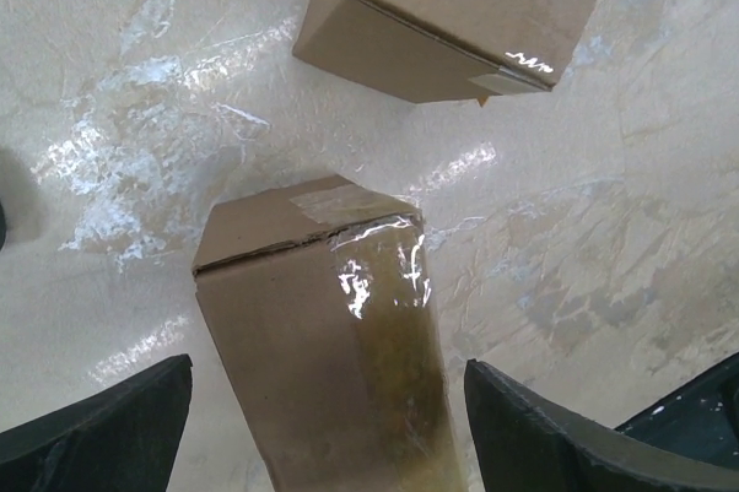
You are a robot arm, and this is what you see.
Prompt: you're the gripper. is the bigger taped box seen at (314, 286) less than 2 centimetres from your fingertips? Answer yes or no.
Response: no

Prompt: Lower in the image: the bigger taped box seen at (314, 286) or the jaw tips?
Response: the jaw tips

